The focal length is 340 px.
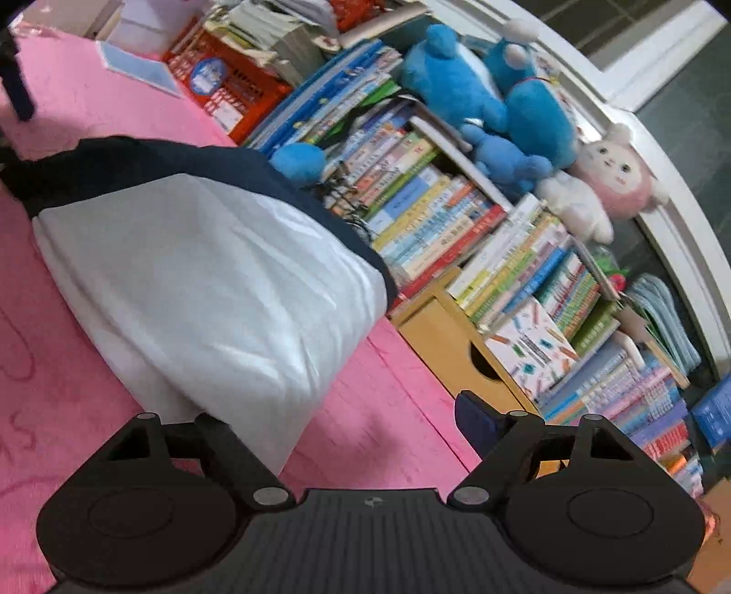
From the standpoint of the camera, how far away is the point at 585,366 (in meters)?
0.46

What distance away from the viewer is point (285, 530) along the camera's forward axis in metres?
0.04

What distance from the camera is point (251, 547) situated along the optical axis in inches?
1.59

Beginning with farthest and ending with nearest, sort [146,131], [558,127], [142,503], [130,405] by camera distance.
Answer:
[558,127], [146,131], [130,405], [142,503]

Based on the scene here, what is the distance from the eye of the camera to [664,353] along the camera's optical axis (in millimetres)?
424

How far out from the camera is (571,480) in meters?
0.05

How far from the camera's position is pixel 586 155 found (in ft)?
1.51

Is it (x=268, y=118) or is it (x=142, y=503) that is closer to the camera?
(x=142, y=503)

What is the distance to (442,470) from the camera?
31.1cm

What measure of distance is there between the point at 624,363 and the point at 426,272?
340 mm

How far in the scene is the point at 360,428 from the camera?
261 mm

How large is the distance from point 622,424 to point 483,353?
0.30 m

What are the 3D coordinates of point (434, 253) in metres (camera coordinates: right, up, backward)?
(0.088, 0.090, -0.483)

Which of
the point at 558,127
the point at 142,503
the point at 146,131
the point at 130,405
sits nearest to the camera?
the point at 142,503

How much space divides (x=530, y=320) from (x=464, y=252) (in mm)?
130

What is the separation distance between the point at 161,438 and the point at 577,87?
2.549 ft

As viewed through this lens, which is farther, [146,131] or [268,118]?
[268,118]

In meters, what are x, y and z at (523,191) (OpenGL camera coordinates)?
(0.234, 0.195, -0.472)

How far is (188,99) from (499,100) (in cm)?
52.9

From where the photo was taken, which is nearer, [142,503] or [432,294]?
[142,503]

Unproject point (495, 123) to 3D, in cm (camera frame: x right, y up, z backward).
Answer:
(18.4, 29.1, -43.5)

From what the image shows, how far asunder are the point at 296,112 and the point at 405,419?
1.496ft

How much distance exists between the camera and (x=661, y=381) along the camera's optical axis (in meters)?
0.41
